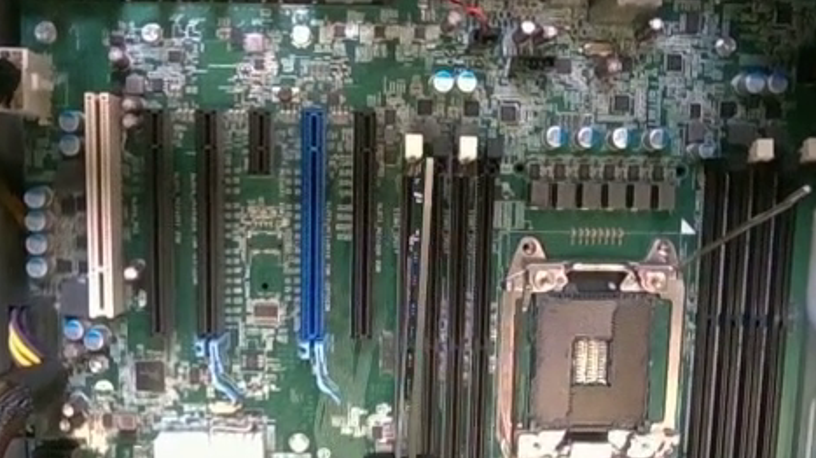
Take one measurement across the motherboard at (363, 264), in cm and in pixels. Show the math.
Actual size ≈ 31.8 cm
Endpoints: (27, 260), (805, 271)
Size in pixels = √((805 - 27)² + (271 - 260)²) = 778 px
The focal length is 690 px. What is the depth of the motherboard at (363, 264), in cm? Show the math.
Depth = focal length · actual size / size in pixels = 690 · 31.8 / 778 = 28.2 cm
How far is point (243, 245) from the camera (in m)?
0.280
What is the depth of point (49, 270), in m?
0.274
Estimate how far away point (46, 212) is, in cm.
27.1
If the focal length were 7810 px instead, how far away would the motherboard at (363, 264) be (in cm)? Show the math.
Depth = focal length · actual size / size in pixels = 7810 · 31.8 / 778 = 319.2 cm
